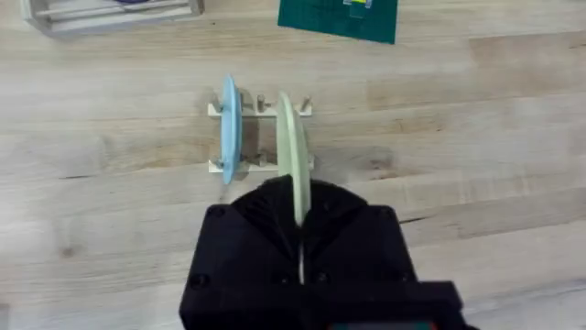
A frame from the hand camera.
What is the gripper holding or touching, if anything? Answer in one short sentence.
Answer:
The gripper is holding a pale yellow-green plate on its edge.
What's the distance from my viewpoint to the point at 147,36?
Answer:
41.5 cm.
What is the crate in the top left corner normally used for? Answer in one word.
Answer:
Storage
From where this photo was taken, how far away is the point at 63,181?
Answer:
38.5 cm.
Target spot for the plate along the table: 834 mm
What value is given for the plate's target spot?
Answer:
834 mm
For this image, determine the depth of the point at 503,300.
Answer:
44.0 cm.
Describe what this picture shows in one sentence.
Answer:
A black gripper holds a pale yellow-green plate upright at a small rack that also has a light blue plate in it, on a wooden tabletop with part of a crate and a dark green flat item at the top.
closer one? the paler blue plate at 231,128 / the small wooden dish rack at 261,110
Answer:
The paler blue plate.
